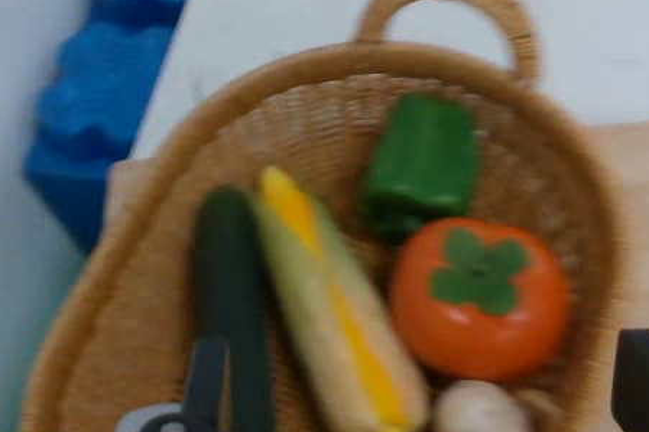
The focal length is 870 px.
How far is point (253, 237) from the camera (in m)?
0.512
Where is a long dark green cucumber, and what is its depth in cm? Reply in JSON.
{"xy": [229, 276], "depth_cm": 48.8}
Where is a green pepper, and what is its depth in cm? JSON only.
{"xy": [422, 174], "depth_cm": 47.8}
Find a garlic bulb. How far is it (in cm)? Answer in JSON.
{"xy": [483, 431], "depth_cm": 42.0}
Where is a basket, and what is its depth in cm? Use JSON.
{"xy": [307, 113], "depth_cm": 54.8}
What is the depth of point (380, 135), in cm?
50.4
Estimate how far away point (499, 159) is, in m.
0.527
